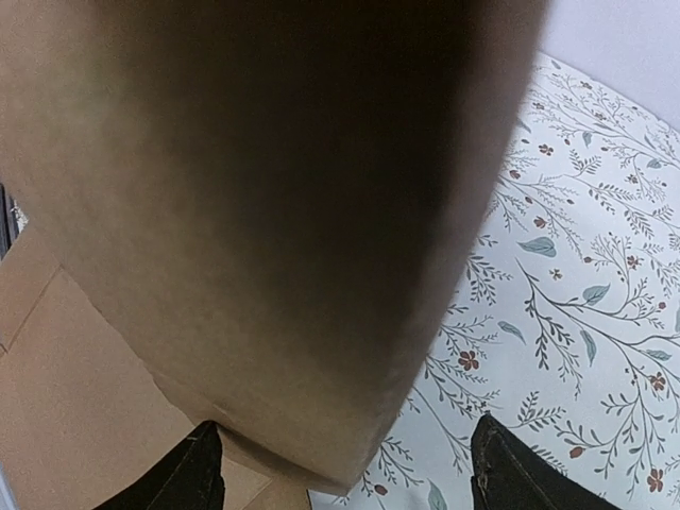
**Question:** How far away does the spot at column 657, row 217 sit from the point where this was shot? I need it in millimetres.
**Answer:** 267

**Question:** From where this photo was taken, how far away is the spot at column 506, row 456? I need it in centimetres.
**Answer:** 7.0

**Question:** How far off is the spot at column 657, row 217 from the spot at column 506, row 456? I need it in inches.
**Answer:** 13.8

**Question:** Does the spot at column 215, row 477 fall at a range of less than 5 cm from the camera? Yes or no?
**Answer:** no

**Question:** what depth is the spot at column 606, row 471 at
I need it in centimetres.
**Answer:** 16.7

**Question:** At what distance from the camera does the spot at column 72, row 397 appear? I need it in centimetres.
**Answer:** 21.5

